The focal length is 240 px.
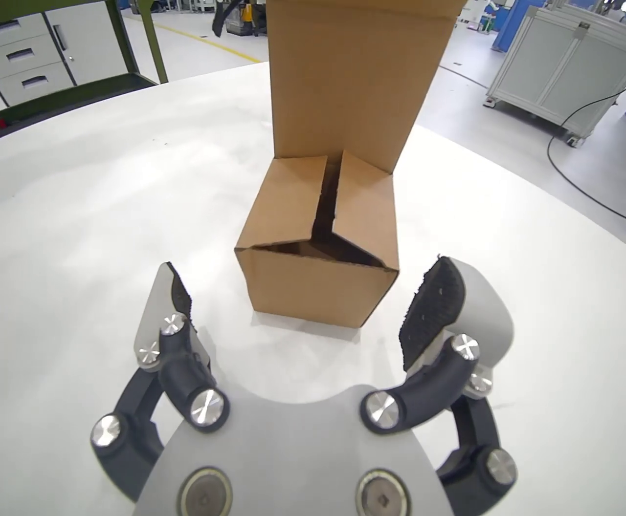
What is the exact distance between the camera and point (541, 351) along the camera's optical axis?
0.165 m

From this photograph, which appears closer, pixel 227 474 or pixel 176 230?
pixel 227 474

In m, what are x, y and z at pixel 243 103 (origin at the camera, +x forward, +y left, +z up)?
(0.393, 0.100, 0.251)

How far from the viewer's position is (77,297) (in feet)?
0.595

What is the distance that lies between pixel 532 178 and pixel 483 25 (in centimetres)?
577.5

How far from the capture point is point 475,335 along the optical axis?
0.070 metres

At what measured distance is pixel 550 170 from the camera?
1.546 metres

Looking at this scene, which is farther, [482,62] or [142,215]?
[482,62]

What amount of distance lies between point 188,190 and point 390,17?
0.235 metres

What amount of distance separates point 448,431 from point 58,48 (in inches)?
78.24

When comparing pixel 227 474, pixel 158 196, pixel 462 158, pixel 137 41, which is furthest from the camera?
pixel 137 41

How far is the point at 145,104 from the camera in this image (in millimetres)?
387

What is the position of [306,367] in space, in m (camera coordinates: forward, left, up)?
(0.158, -0.003, -0.079)

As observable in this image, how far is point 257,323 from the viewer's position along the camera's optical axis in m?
0.175

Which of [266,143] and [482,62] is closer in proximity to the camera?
[266,143]

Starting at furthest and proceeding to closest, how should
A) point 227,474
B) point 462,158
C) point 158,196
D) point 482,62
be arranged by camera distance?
1. point 482,62
2. point 462,158
3. point 158,196
4. point 227,474

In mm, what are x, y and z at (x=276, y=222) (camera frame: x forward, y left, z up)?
(118, 13, 14)

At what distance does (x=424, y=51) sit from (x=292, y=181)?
0.090m

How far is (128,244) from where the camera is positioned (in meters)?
0.214

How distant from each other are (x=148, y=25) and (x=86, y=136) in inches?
24.40

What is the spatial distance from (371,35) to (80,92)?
4.189 ft

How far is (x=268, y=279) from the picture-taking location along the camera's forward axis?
5.31 inches

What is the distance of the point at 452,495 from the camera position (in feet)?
0.168
